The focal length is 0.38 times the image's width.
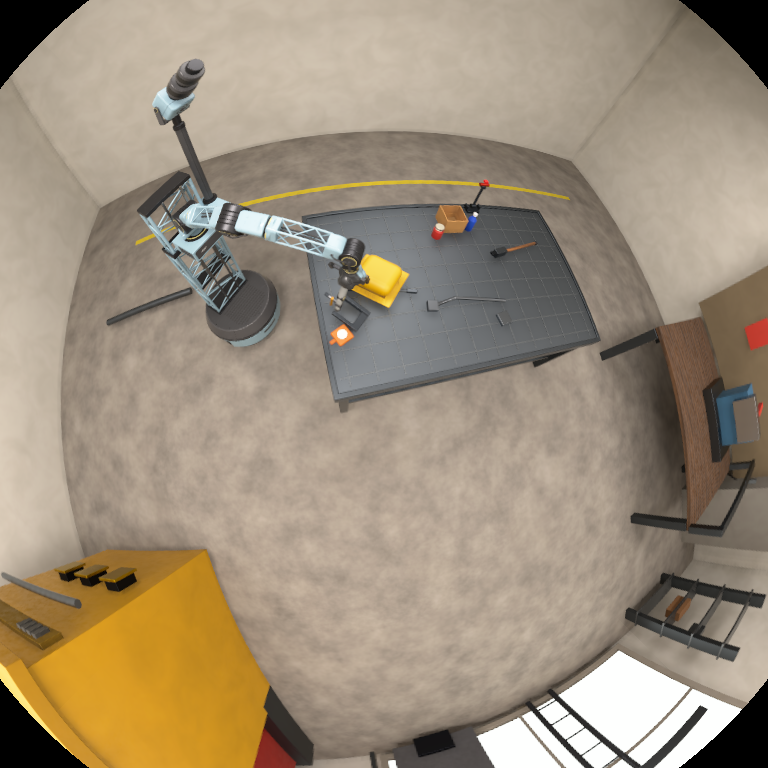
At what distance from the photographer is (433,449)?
2.217 metres

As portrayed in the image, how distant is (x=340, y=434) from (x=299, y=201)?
2.398 m

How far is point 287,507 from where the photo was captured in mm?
1983

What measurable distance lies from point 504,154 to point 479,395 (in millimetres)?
3914

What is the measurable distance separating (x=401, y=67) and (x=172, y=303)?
12.310 feet

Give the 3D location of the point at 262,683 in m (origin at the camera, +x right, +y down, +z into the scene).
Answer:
(-1.089, 2.683, 1.448)

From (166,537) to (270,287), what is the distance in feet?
7.506

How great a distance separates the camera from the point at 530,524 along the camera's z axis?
2.179 metres

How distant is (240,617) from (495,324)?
298.7 centimetres

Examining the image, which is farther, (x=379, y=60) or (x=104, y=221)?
(x=104, y=221)

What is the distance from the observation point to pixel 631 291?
302.9 cm

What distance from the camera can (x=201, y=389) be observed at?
2.071 metres

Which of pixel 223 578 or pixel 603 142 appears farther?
pixel 603 142

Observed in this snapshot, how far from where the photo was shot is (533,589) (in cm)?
204.5

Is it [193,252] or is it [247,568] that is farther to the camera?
[247,568]

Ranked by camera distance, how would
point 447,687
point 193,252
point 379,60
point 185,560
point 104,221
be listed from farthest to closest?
point 104,221 → point 379,60 → point 447,687 → point 185,560 → point 193,252

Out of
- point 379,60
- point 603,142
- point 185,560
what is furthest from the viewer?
point 603,142

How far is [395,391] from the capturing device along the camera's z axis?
2006mm

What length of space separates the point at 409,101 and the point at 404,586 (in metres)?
5.387

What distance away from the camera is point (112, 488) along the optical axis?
1.743 meters

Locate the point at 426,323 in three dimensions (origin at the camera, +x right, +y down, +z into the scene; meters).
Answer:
(0.230, -0.328, 1.549)

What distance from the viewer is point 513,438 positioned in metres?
2.320

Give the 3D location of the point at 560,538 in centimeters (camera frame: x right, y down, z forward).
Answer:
(170.1, 148.9, 218.1)
